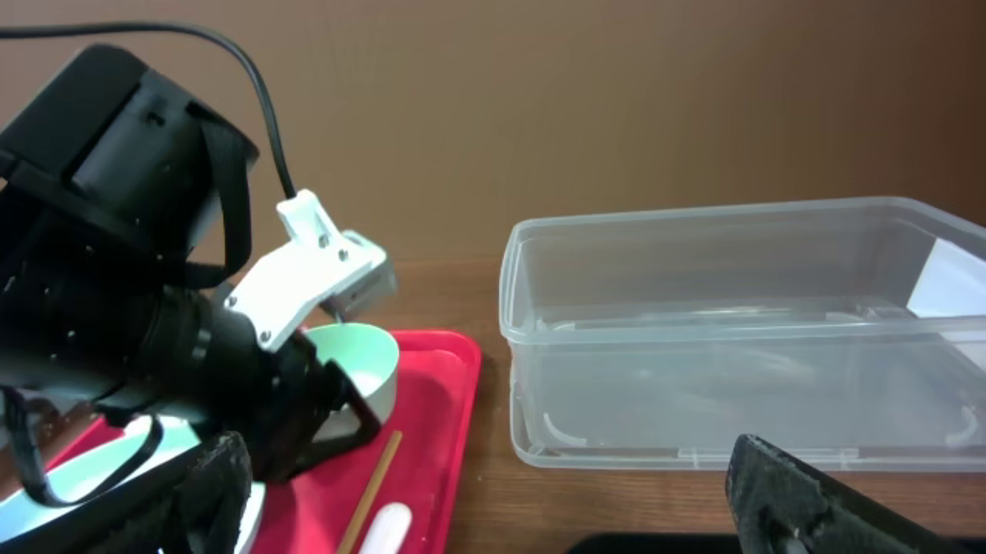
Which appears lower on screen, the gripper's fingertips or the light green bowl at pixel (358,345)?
The gripper's fingertips

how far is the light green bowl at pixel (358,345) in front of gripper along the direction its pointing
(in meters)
Approximately 0.262 m

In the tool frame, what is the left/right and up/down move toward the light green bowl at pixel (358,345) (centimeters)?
10.4 cm to the left and 14.2 cm down

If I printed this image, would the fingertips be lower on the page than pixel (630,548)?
No

